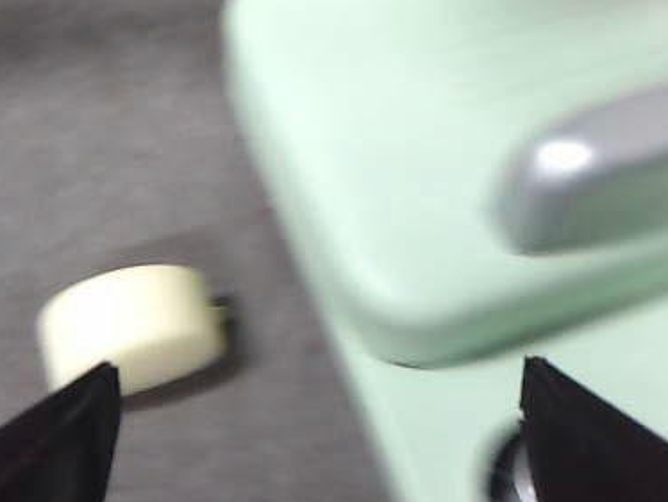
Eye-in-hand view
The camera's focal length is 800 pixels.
left/right shift for the smooth bun	Left: 0.07 metres
the smooth bun camera distance	0.29 metres
